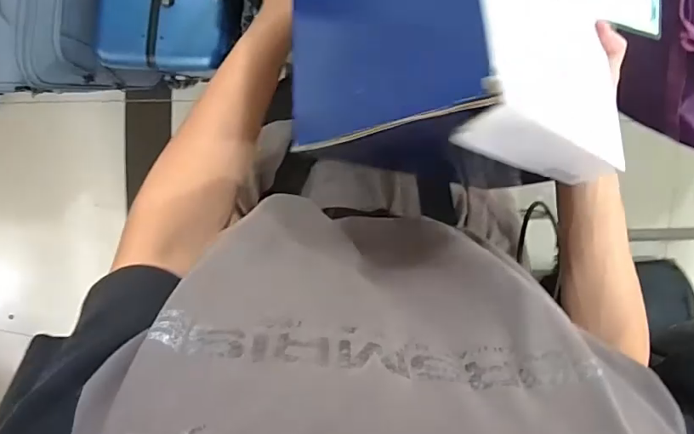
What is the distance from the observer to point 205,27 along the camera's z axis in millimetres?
784

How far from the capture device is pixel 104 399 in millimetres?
205

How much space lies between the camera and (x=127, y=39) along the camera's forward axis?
788 millimetres

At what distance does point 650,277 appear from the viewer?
1657 millimetres

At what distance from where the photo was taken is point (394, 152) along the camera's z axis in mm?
462

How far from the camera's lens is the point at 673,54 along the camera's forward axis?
2.086 ft

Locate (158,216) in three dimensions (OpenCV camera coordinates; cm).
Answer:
(-13.4, 0.1, 35.9)

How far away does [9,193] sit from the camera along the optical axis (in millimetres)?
1635

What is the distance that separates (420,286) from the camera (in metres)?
0.31

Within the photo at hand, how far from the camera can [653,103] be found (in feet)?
2.27
